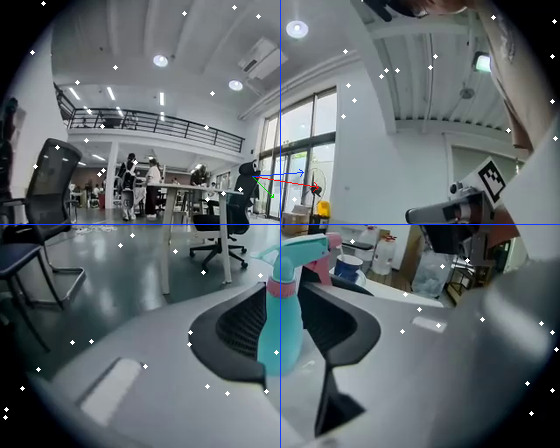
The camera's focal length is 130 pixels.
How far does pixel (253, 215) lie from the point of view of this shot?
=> The camera is 5.22 metres from pixel (253, 215).
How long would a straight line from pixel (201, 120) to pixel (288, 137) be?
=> Close to 3.72 metres.
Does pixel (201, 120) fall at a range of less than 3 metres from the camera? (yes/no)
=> No.
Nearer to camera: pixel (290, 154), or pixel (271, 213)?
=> Closer: pixel (290, 154)
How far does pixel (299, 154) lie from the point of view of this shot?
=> Somewhere near 3.88 metres.
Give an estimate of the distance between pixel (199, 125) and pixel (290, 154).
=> It's about 3.97 metres.
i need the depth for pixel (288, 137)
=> Around 4.15 metres.
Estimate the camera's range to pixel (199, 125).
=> I'd estimate 4.12 metres.
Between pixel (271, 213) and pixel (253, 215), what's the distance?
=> Roughly 0.79 metres.
